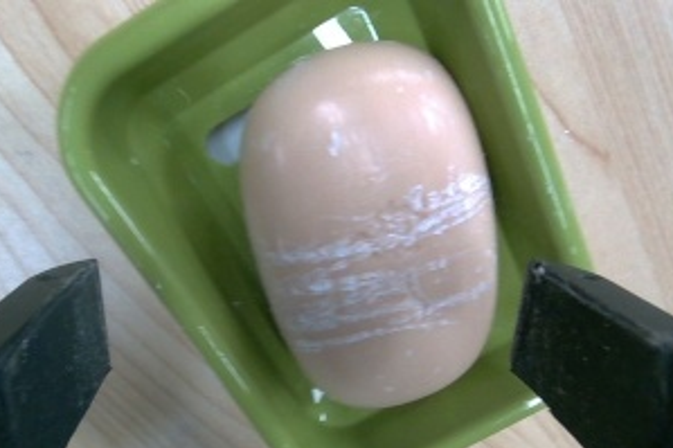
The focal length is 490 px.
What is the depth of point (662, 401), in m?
0.06
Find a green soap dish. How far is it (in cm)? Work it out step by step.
Location: (122, 120)
Edges: (162, 299), (537, 112)
Apparent size = √((537 - 162)² + (299 - 112)²) = 419 px
Physical size ≈ 9.1 cm
Depth = focal length · physical size / apparent size = 490 · 9.1 / 419 = 10.6 cm
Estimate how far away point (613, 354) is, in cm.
7.2
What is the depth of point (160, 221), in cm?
11.6
